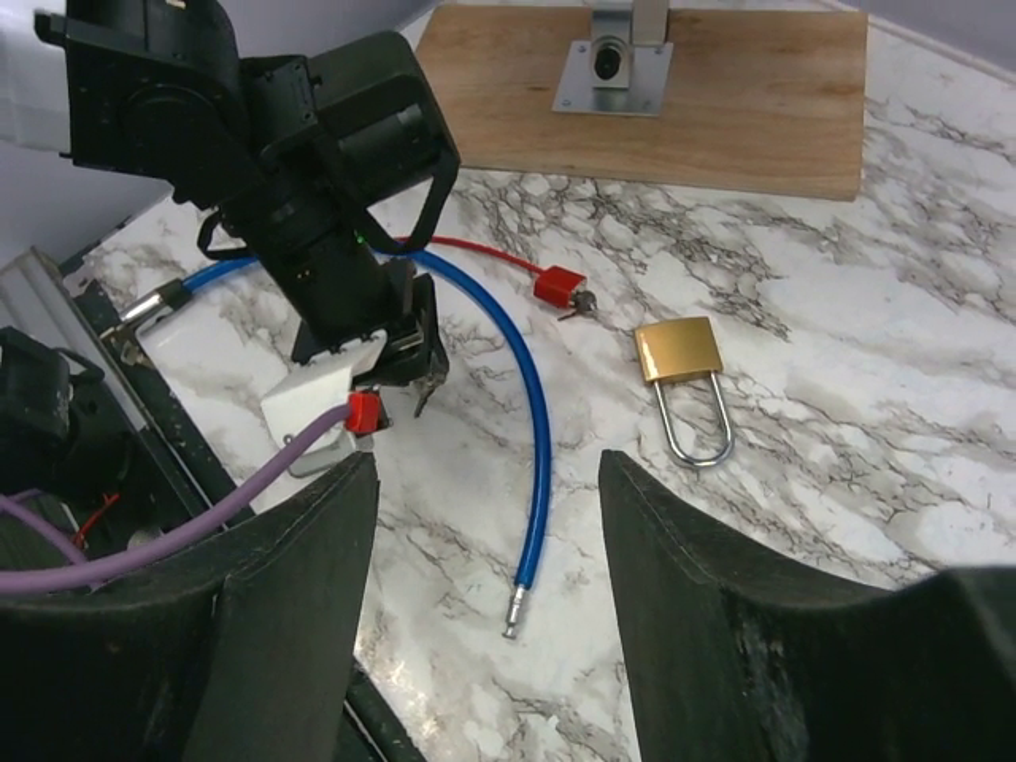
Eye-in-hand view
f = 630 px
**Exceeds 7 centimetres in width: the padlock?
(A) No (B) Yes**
A

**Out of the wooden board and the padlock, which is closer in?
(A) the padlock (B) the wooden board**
A

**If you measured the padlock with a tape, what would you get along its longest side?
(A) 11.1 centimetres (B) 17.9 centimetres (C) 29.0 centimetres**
A

